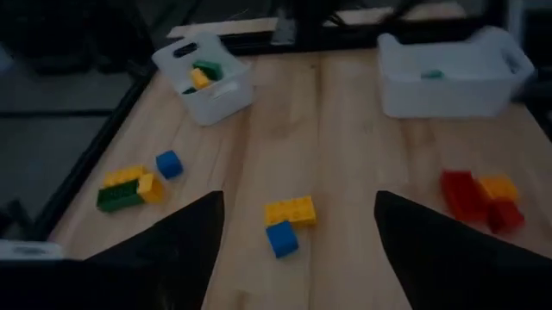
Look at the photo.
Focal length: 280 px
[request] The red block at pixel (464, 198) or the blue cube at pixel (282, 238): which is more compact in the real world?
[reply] The blue cube
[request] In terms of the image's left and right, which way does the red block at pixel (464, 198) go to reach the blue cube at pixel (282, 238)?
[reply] Left
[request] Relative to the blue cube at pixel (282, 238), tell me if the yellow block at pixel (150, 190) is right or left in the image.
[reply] Left
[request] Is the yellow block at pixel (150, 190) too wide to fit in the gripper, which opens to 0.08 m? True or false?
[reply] False
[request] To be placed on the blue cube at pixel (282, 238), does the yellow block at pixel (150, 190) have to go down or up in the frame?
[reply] Down
